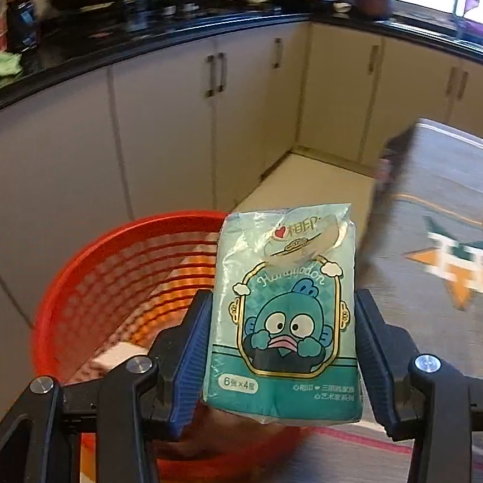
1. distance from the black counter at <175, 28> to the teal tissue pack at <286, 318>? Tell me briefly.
About 84.9 centimetres, straight-line.
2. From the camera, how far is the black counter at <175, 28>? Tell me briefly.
Looks like 74.5 centimetres.
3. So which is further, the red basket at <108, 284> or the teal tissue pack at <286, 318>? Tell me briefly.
Looks like the red basket.
